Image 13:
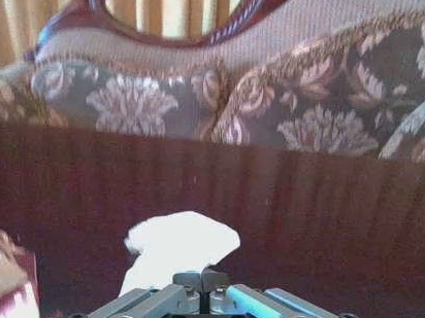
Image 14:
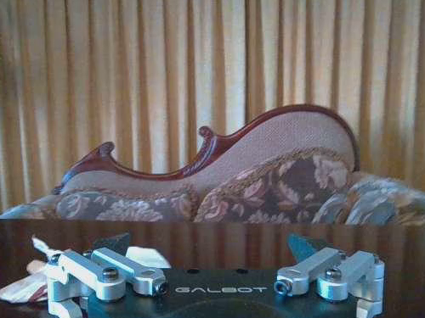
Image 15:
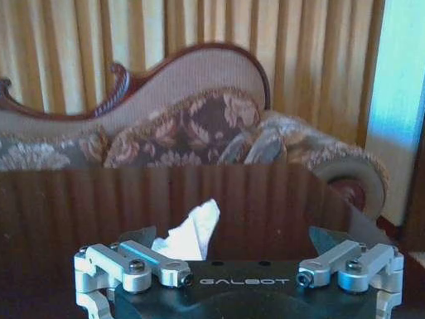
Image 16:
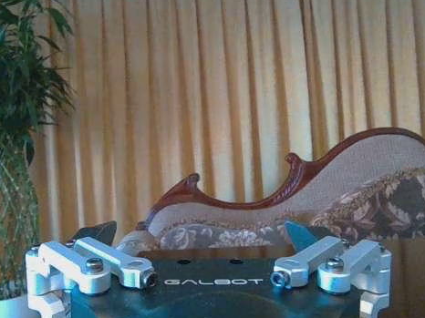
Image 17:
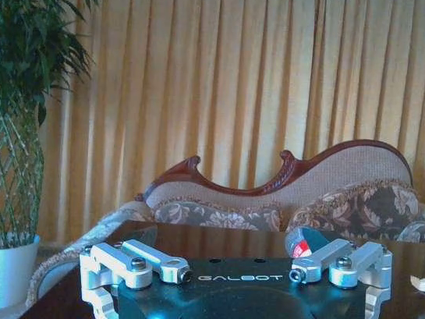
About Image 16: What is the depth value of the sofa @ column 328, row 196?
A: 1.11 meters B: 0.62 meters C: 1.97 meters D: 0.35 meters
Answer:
C
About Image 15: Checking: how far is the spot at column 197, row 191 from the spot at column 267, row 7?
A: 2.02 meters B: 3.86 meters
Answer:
A
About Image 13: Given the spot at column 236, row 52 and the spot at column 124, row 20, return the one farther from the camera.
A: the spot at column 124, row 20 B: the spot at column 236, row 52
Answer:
A
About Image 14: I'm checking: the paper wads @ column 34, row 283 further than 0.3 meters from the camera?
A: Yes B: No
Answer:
A
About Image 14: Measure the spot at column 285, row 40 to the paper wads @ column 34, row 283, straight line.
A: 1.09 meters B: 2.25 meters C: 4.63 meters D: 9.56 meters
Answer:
B
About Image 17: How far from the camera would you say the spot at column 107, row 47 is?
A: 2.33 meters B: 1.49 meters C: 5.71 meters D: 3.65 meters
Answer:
A
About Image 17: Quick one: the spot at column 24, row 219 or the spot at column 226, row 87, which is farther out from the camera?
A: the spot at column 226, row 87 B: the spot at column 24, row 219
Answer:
A
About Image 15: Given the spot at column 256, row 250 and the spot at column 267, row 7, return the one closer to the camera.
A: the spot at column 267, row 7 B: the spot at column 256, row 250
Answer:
B
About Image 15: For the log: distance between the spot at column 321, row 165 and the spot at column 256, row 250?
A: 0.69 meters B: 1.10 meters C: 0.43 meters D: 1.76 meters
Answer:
A
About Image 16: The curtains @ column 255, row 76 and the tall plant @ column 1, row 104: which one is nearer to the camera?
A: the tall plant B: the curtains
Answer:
A
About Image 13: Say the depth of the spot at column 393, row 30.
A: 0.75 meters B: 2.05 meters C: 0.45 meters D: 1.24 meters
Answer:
D
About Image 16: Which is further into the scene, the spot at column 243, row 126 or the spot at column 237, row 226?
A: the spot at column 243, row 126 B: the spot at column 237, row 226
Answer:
A
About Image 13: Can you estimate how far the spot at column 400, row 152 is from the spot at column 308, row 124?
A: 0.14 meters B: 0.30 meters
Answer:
B
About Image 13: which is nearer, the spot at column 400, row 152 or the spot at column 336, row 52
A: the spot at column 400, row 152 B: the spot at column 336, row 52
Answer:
A
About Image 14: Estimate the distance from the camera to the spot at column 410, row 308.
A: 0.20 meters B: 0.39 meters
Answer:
B
